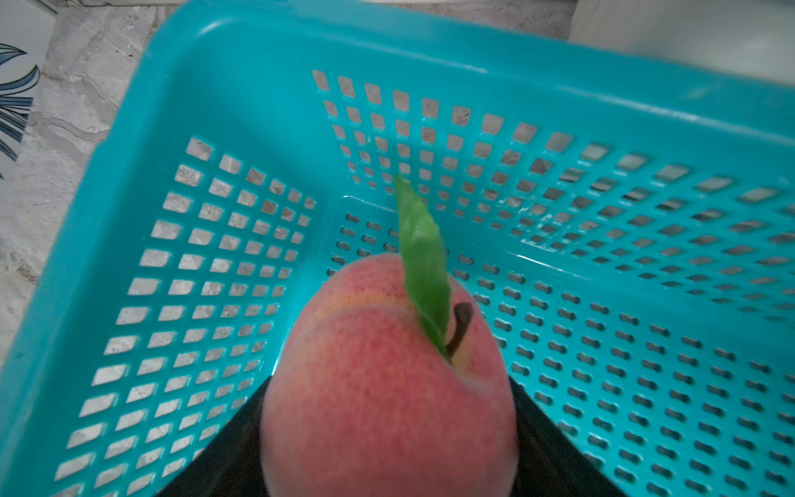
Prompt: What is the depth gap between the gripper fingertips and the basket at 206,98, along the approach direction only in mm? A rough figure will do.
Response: 50 mm

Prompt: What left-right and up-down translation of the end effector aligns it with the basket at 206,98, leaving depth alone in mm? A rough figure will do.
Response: Left by 68 mm, then up by 84 mm

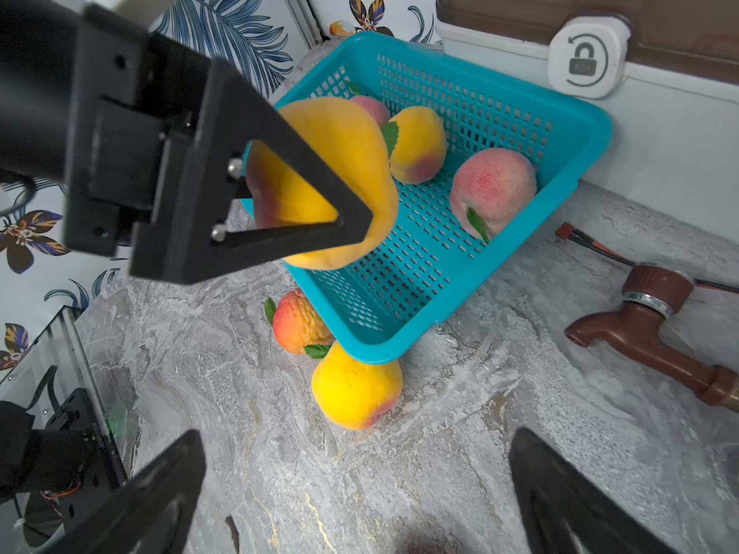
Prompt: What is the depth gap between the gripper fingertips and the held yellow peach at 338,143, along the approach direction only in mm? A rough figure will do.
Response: 93 mm

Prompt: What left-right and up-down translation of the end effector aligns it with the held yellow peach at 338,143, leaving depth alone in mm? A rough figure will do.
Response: Left by 12 mm, then up by 73 mm

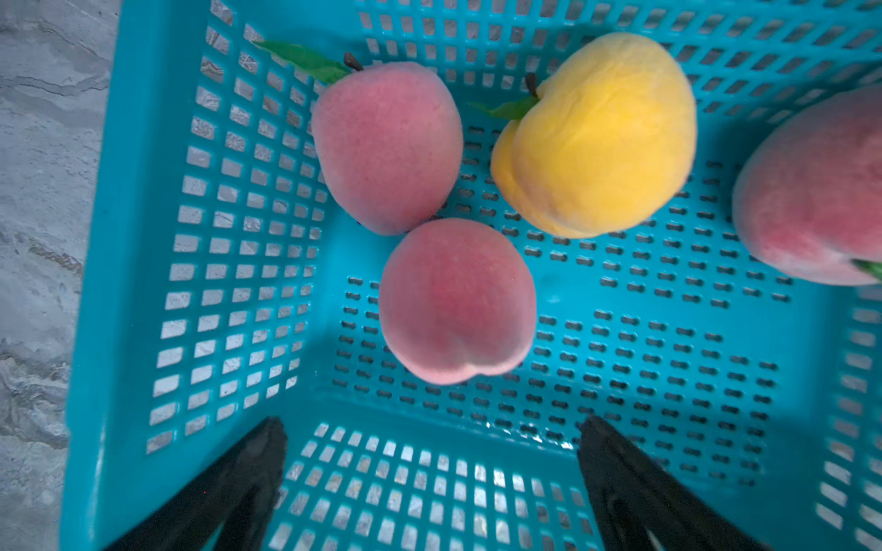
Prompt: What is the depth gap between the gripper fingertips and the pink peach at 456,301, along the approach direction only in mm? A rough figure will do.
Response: 35 mm

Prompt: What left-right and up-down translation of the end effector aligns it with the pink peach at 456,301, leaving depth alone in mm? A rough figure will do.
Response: Right by 8 mm, then up by 23 mm

